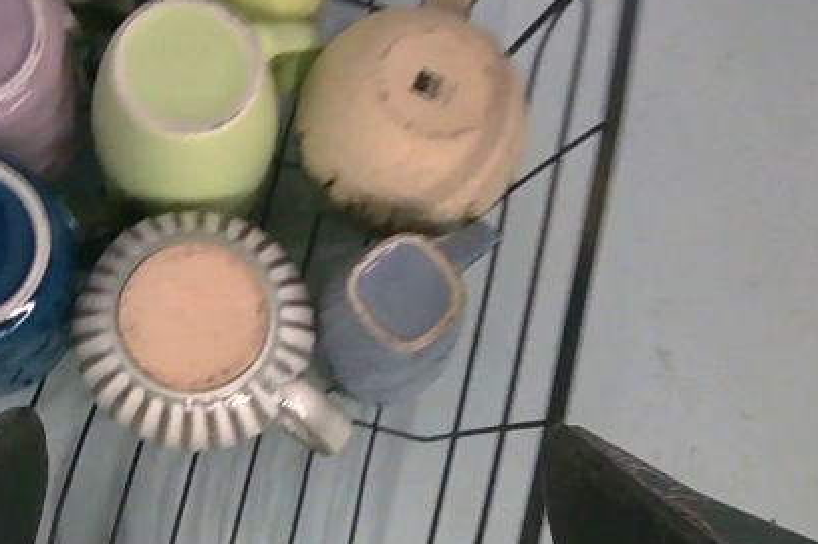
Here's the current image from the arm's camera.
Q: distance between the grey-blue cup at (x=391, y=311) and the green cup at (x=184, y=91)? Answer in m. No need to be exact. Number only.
0.11
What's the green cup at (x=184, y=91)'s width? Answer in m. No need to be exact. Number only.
0.07
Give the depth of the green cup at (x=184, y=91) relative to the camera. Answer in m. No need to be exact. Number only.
0.32
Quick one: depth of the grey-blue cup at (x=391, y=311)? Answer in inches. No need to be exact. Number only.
13
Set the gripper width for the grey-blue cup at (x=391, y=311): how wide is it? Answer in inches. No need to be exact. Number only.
2
